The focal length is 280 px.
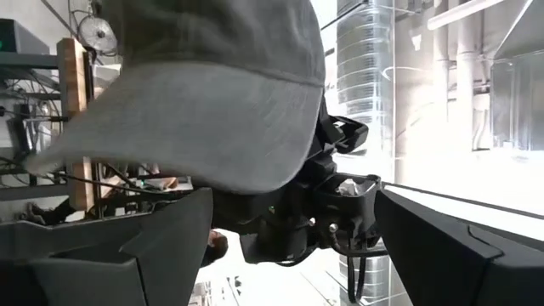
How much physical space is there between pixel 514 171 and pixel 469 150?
33.5 cm

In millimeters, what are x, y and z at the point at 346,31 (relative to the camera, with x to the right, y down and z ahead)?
(715, -1218, 2703)

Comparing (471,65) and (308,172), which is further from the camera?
(471,65)

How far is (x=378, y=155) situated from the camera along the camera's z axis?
2.627m

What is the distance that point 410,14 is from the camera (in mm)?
2489

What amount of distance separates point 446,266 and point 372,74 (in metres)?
2.731

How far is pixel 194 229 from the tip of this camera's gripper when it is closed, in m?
0.042

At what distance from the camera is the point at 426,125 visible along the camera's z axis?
2.407 meters

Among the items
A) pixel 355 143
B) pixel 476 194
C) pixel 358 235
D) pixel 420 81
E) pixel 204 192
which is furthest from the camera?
pixel 420 81

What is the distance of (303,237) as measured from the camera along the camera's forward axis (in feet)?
0.906

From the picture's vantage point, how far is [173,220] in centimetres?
7.4

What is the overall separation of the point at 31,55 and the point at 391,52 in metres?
2.630

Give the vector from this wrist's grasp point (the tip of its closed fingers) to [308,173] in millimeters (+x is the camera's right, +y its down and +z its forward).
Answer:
(20, -3, 133)

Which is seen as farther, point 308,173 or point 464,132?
point 464,132

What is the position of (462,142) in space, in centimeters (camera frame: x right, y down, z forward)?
(145.2, -10.0, 209.7)

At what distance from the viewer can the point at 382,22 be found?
8.154 ft

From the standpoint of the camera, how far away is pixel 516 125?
66.84 inches

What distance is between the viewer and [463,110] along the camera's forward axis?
81.97 inches

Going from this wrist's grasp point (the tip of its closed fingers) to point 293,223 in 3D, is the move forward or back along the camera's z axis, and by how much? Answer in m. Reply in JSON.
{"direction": "forward", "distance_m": 0.152}

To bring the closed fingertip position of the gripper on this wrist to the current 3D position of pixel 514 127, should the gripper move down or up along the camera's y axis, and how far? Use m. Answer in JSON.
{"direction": "up", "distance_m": 0.191}

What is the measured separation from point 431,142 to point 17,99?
10.463ft

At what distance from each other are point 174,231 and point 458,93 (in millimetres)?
2558

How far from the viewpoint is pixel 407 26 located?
2533mm

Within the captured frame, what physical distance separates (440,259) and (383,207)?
0.098ft

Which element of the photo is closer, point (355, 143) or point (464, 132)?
point (355, 143)

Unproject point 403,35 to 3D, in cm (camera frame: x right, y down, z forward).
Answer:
(121.9, -113.1, 257.4)

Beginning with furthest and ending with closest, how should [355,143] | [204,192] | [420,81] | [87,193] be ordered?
[420,81]
[87,193]
[355,143]
[204,192]
